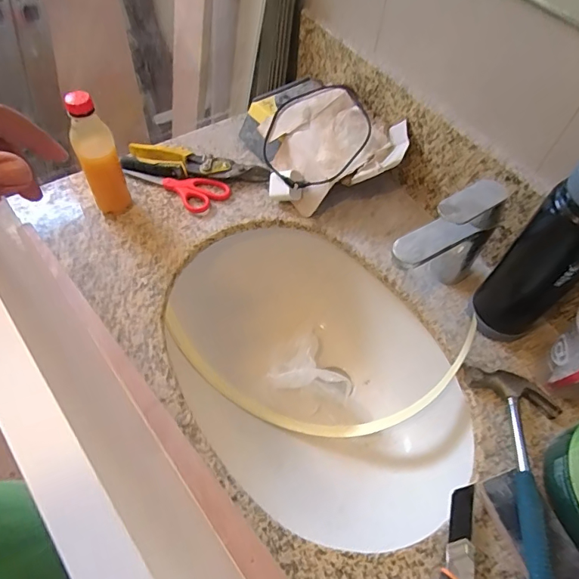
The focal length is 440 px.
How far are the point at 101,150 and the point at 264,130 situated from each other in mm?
241

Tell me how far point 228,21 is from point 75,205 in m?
0.454

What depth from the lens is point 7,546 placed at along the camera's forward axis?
9.40 inches

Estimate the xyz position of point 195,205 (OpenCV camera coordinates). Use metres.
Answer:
(-0.145, -0.130, 0.683)

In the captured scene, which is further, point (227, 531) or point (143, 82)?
point (143, 82)

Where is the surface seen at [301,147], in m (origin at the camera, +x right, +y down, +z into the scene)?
(0.020, -0.224, 0.697)

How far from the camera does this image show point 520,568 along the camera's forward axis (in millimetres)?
438

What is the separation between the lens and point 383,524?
0.590 meters

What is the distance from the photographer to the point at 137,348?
553 millimetres

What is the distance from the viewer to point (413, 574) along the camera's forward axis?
43.2 centimetres

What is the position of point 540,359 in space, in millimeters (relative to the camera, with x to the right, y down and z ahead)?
(321, 89, 567)

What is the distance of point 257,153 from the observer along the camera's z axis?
76.1cm

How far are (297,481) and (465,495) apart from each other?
0.263m

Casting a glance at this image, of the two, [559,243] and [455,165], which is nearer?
[559,243]

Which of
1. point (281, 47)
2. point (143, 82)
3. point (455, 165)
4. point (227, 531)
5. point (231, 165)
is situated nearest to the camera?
point (227, 531)

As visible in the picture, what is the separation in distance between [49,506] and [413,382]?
0.613 metres

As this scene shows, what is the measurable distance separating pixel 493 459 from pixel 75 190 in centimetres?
68.7

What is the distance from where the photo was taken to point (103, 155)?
1.954 ft

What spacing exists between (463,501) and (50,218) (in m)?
0.665

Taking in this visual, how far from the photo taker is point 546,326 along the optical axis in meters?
0.589

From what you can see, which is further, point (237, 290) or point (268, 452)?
point (237, 290)

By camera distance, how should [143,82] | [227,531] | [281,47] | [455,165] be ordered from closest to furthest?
[227,531], [455,165], [281,47], [143,82]

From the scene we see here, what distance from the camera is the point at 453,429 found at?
623 mm
